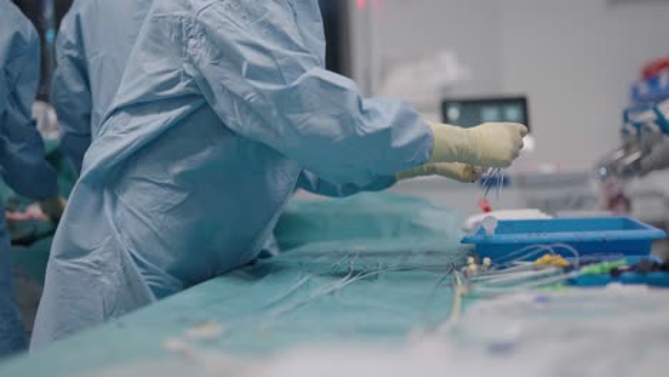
Could you estimate how far the yellow surgical glove at (478, 143) is from the camera?
1) 188 cm
2) 48 cm
3) 95 cm
4) 24 cm
1
